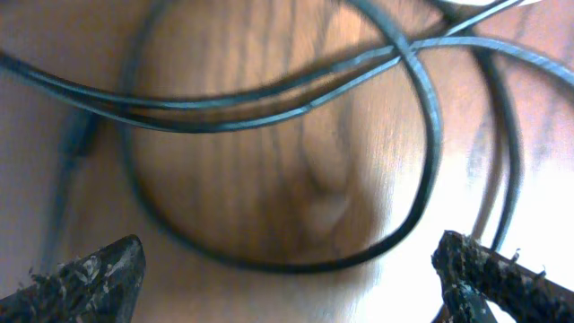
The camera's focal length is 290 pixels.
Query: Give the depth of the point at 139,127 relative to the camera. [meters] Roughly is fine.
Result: 0.14 m
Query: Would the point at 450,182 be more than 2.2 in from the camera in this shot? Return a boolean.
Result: True
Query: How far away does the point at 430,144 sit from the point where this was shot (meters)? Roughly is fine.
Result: 0.13 m
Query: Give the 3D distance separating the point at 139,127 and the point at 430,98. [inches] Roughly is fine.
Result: 5 in
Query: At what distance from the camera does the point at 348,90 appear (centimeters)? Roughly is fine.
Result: 13 cm
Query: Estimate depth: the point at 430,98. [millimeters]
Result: 129 mm
